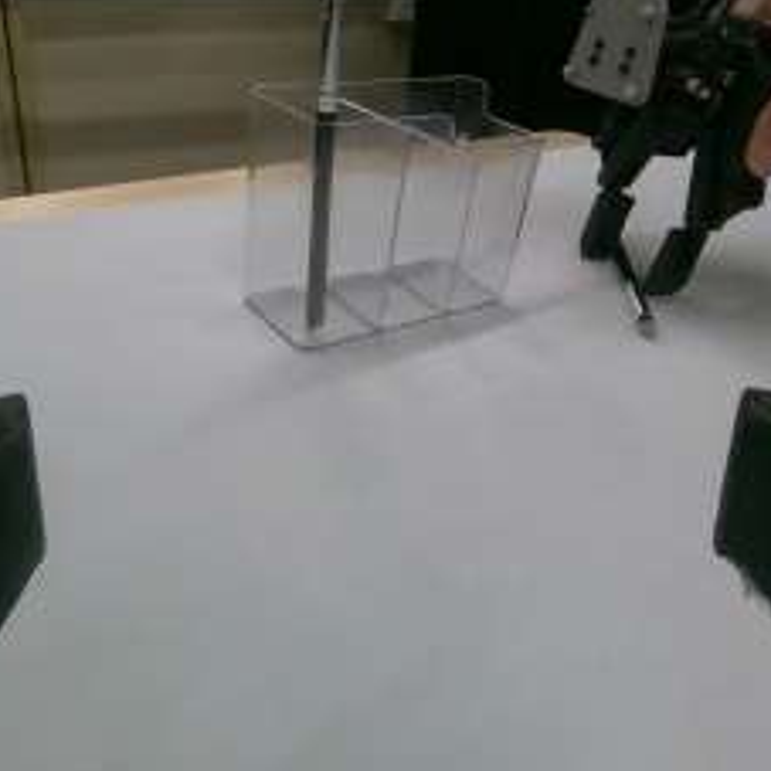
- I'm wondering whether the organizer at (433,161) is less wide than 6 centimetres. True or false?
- false
